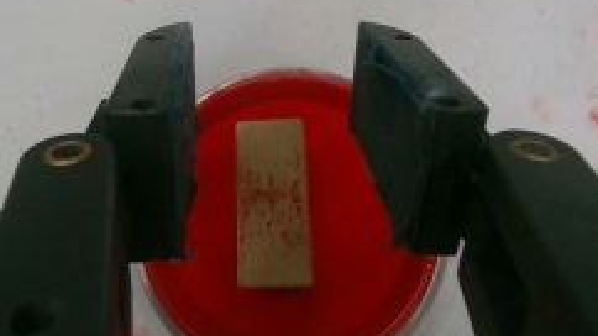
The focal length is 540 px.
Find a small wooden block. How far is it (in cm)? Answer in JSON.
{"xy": [275, 240], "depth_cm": 11.0}
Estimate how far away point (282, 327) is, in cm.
12.7
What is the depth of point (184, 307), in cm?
13.0
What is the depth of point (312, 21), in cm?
16.8
